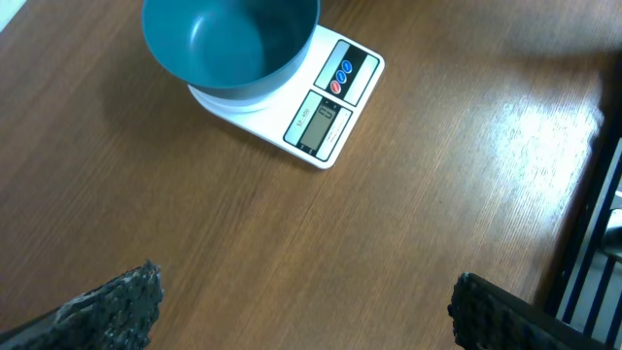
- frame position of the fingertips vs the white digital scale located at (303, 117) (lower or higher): Lower.
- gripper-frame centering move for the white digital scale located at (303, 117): Left 0.9 cm; down 2.5 cm.
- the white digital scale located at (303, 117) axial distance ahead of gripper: 27.6 cm.
